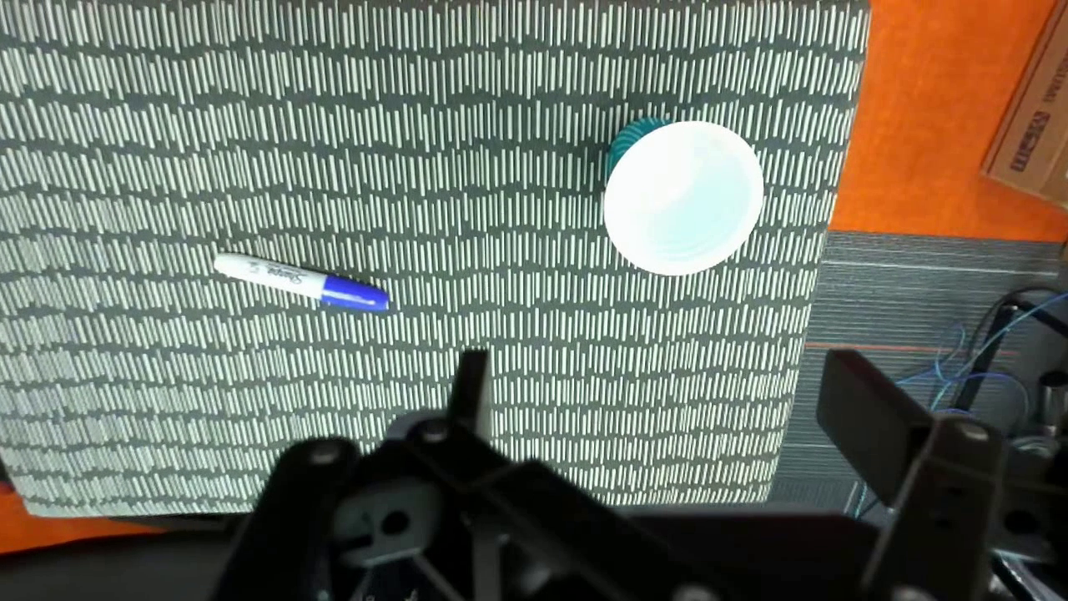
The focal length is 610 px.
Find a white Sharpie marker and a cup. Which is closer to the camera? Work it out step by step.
White Sharpie marker: at (331, 289), depth ≈ 49.8 cm
Cup: at (684, 193), depth ≈ 37.9 cm
Compare the depths: 37.9 < 49.8
Closer: cup
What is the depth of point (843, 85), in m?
0.470
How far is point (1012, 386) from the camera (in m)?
1.425
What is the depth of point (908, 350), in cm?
136.7
